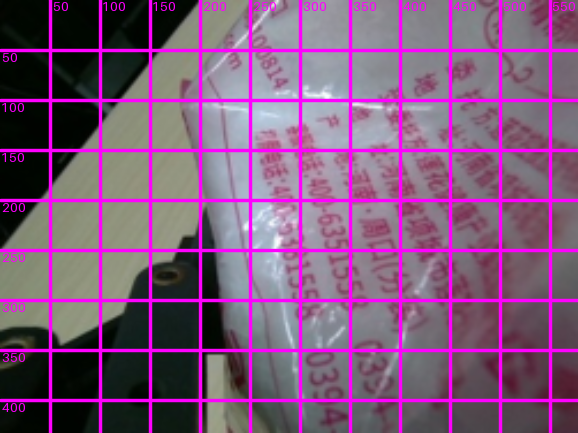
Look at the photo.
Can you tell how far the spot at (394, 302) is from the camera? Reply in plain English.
The spot at (394, 302) sits about 7.0 cm away.
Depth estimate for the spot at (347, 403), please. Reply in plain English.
The spot at (347, 403) sits about 6.6 cm away.
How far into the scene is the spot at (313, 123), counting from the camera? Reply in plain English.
Around 9.5 cm.
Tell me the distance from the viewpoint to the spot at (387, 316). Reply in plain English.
It's roughly 6.9 cm from the lens.
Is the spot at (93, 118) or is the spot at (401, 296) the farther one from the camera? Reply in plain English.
That's the spot at (93, 118).
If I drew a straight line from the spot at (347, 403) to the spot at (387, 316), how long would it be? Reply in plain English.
Best guess: 1.6 cm.
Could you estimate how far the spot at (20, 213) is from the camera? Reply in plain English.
157.6 cm or so.
